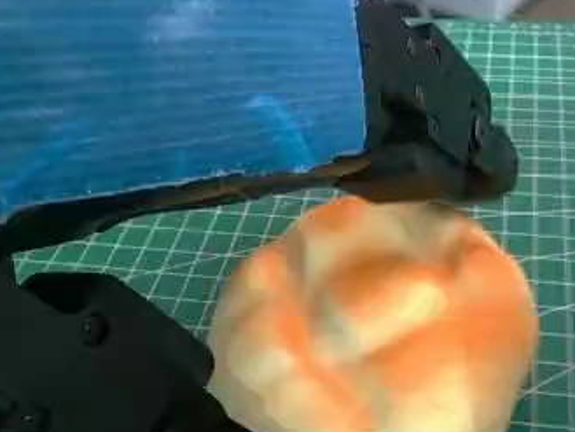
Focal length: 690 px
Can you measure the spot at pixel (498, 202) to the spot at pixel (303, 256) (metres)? Roughly 0.094 m in a straight line.
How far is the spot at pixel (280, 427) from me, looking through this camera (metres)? About 0.140 m from the camera.
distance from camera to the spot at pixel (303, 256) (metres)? The depth is 0.160 m.
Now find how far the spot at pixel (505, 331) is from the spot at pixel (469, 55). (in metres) About 0.180 m.
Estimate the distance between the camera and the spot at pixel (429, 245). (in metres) Approximately 0.153 m.
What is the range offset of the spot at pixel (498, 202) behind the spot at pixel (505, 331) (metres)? Something like 0.080 m.
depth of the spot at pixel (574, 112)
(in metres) 0.256 m or so.
